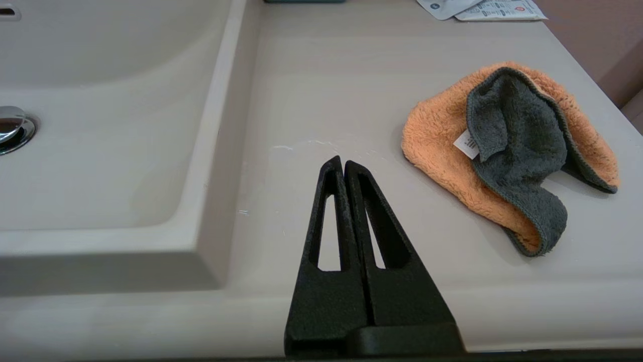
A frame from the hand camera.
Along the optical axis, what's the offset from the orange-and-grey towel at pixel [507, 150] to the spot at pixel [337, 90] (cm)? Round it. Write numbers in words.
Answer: Seven centimetres.
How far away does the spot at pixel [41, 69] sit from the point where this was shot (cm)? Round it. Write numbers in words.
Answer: Forty centimetres.
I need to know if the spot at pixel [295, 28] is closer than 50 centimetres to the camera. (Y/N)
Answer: Y.
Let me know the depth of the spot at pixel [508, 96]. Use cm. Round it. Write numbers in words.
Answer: Twenty-five centimetres.
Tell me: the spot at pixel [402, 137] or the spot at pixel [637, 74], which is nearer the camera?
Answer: The spot at pixel [402, 137].
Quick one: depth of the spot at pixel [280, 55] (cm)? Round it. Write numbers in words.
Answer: Thirty-five centimetres.
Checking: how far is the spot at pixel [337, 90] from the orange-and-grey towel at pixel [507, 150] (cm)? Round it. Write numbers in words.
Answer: Sixteen centimetres.
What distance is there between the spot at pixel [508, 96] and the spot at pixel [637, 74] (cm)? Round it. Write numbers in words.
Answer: Forty-nine centimetres.
